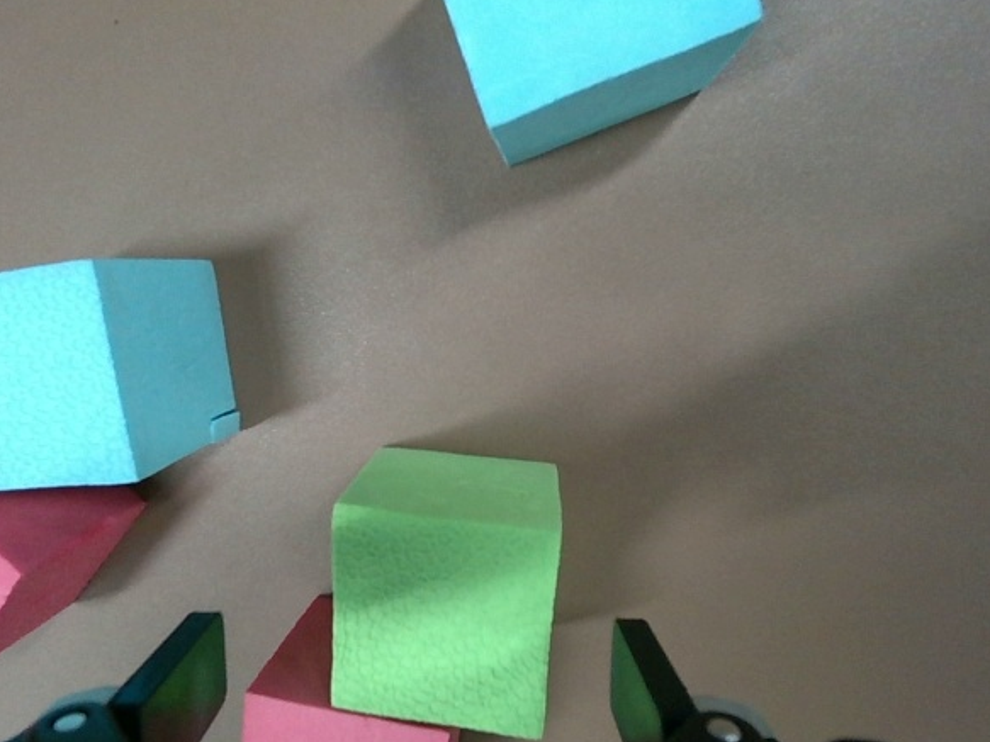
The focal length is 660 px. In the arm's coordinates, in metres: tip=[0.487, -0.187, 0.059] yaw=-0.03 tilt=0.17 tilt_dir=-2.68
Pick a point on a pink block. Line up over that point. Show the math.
Pink block: at (4, 557)
Going straight down, the gripper lands at: (426, 632)
Gap right in the image ≈ -0.125 m
Gap up in the image ≈ 0.016 m
Image right, in the arm's axes = (cos(yaw), sin(yaw)) = (cos(-0.03), sin(-0.03)) = (1.000, -0.030)
Image up, in the arm's axes = (-sin(yaw), cos(yaw)) = (0.030, 1.000)
Move = gap right * image right + gap up * image up = -0.125 * (1.000, -0.030) + 0.016 * (0.030, 1.000) = (-0.125, 0.020) m
Goal = tip + move = (0.487, -0.187) + (-0.125, 0.020) = (0.362, -0.167) m
Length of the move = sqrt((-0.125)^2 + 0.020^2) = 0.127 m
Already lined up (within 0.02 m)? 0.127 >= 0.02, so no
